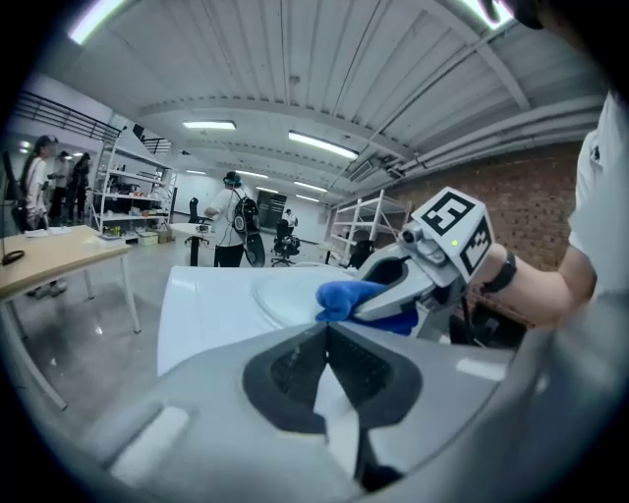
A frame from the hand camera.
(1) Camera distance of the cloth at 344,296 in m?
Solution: Maybe 0.15m.
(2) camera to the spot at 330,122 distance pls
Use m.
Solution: Approximately 1.77m.
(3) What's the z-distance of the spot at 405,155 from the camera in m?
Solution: About 2.00m from the camera.
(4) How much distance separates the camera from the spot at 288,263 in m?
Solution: I'd estimate 3.53m.
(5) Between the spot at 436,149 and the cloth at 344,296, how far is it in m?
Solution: About 2.23m apart.
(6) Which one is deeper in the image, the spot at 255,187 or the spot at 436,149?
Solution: The spot at 255,187 sits farther back.
